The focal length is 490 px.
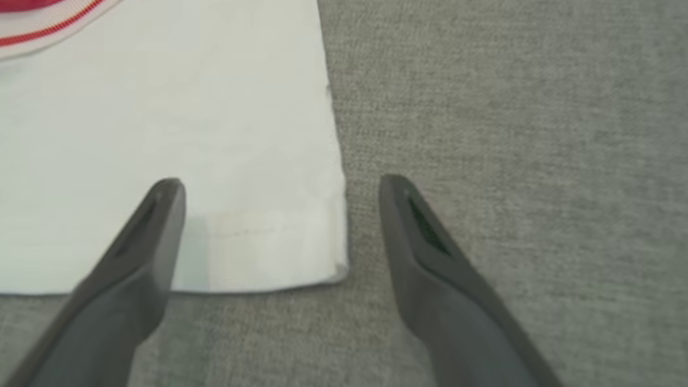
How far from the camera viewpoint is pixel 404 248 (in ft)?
0.294

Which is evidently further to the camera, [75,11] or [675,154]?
[75,11]

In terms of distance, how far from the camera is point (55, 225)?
0.112 metres

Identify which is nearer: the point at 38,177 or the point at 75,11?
the point at 38,177

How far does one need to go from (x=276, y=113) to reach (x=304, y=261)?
4.0cm

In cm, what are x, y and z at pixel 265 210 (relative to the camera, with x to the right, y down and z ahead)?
(-1.8, 0.4, 11.1)

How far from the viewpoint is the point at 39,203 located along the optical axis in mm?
115

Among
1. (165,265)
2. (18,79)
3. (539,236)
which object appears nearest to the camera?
(165,265)

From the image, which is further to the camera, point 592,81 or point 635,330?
point 592,81

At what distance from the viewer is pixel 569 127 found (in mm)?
118

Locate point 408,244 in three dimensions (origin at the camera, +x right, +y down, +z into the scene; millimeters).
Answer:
(11, 9, 89)

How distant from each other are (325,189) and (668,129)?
0.075m

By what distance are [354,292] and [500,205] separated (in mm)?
36

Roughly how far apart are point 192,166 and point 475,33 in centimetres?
8.2

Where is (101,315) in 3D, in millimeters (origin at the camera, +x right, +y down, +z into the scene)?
(-36, 18, 70)

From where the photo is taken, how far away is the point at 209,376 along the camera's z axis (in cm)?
9.8

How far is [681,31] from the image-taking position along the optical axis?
130mm

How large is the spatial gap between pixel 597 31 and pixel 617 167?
4.1 centimetres

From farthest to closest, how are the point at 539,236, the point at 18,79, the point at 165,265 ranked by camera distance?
1. the point at 18,79
2. the point at 539,236
3. the point at 165,265

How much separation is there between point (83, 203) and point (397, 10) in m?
0.101

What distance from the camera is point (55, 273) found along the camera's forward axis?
107 mm

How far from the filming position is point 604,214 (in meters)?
0.108

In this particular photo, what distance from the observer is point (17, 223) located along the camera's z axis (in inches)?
4.44
